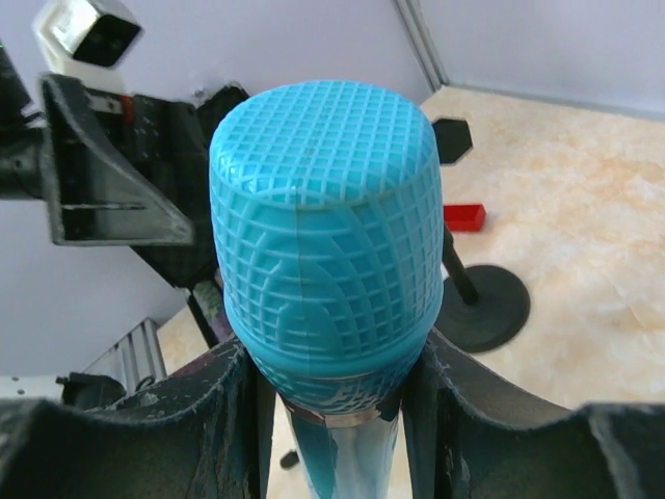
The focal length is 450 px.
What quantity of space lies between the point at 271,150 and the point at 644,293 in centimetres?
44.9

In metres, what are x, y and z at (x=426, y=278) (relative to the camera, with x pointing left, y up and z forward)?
(-0.017, -0.005, 0.080)

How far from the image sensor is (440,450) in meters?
0.075

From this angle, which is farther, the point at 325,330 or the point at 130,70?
the point at 130,70

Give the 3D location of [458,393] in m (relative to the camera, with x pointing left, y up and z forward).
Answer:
(-0.022, -0.025, 0.077)

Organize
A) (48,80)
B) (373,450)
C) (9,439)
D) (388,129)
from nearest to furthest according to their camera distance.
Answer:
1. (9,439)
2. (388,129)
3. (373,450)
4. (48,80)

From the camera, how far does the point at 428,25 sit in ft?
2.687

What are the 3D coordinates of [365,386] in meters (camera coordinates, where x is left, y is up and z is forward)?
(-0.007, -0.027, 0.088)

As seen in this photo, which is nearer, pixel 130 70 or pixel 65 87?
pixel 65 87

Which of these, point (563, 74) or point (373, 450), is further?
point (563, 74)

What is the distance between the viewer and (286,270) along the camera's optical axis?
0.071 meters

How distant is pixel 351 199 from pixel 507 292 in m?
0.439

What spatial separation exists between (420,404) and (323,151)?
60 millimetres

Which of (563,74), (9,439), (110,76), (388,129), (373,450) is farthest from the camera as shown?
(563,74)

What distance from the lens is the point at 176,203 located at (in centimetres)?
37.6

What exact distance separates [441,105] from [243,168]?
2.710ft

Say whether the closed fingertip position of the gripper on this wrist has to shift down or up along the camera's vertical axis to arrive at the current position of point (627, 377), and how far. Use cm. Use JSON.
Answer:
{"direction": "down", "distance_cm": 8.6}

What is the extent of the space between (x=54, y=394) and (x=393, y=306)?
1.798 ft

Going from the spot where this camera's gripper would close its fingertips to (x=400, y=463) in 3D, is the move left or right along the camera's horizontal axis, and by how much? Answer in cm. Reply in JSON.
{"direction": "right", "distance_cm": 6.2}

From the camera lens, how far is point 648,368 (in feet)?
1.173

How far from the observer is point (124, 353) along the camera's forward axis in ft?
2.628

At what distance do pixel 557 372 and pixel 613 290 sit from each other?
3.96 inches

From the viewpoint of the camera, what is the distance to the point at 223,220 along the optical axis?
74 millimetres

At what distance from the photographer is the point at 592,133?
0.572 metres

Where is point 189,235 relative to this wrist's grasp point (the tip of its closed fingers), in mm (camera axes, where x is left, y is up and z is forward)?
(89, 30, 126)

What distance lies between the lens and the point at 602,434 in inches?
1.29

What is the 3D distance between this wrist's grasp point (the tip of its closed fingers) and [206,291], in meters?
0.605
